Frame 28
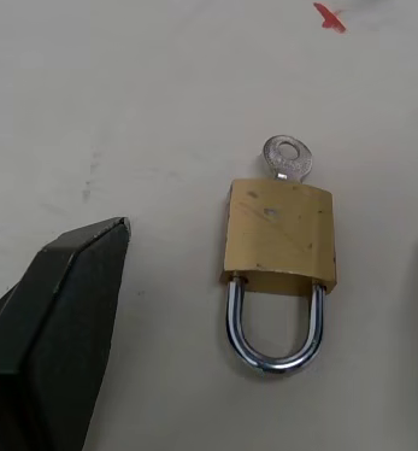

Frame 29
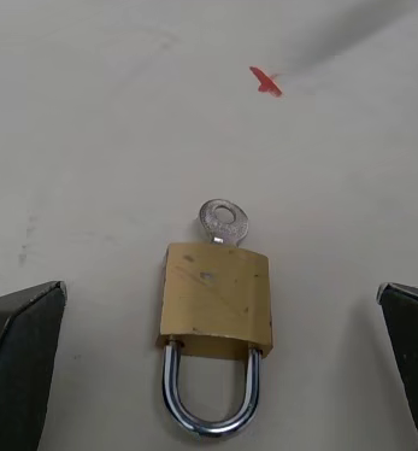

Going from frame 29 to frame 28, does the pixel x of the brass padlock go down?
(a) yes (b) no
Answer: b
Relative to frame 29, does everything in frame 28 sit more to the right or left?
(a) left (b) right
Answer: b
